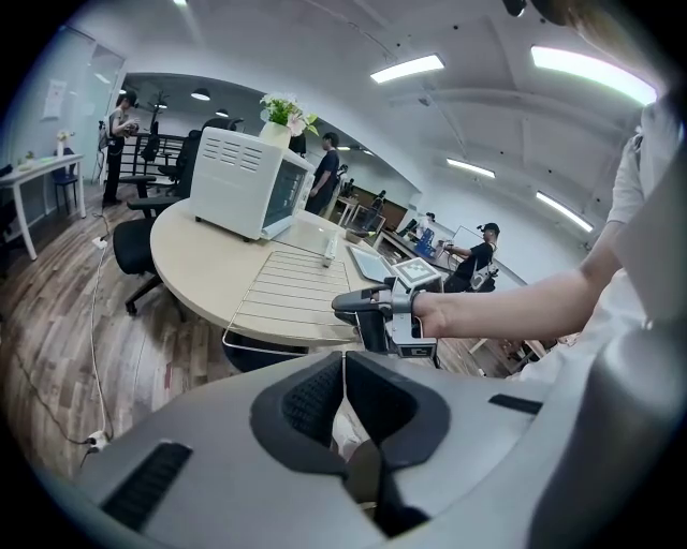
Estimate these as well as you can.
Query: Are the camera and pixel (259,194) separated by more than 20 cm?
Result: yes
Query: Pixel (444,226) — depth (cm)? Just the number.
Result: 421
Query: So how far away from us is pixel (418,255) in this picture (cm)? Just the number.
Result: 163
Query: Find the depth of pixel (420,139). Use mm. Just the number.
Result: 3503
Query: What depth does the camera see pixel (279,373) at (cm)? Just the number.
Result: 7
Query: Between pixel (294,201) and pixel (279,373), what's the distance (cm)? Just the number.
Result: 73
